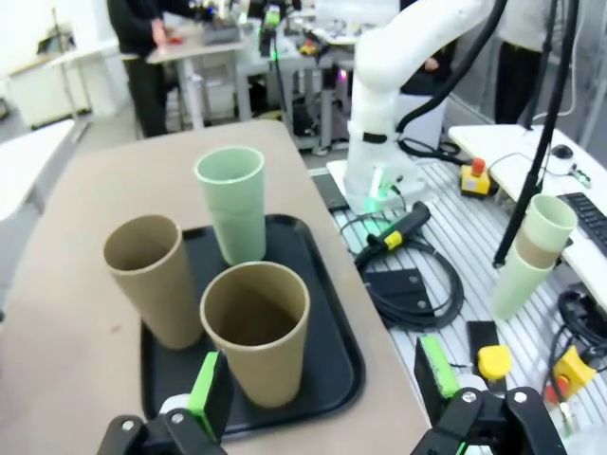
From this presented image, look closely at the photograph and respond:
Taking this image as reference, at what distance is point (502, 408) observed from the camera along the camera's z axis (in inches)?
3.32

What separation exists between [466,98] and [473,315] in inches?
129.82

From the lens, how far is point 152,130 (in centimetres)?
215.0

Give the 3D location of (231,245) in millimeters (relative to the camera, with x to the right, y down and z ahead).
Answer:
(-96, 19, 465)

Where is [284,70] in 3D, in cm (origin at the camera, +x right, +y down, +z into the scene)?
(-11.1, -99.1, 196.6)

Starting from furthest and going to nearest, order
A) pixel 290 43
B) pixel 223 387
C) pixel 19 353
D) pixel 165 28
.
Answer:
pixel 290 43
pixel 165 28
pixel 19 353
pixel 223 387

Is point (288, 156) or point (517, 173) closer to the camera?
point (288, 156)

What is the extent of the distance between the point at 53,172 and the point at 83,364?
281.3 cm

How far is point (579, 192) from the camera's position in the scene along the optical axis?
0.766 metres

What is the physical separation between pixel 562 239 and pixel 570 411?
273 mm

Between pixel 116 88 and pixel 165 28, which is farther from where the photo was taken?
pixel 116 88

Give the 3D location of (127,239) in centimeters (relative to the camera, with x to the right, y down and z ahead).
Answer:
(-18.9, 0.8, 34.3)

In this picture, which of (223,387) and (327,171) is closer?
(223,387)

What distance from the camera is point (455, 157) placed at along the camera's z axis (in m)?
0.936

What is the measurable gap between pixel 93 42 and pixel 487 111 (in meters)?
4.050

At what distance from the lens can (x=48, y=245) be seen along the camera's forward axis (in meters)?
0.538

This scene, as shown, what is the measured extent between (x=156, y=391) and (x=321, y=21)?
7.703 feet

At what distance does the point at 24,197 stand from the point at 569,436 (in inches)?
48.88

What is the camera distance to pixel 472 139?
0.981 m

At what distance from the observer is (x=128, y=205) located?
622mm

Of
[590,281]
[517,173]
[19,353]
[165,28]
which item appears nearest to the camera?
[19,353]

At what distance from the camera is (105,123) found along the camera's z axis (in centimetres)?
314.7

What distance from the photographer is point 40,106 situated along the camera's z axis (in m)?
3.128
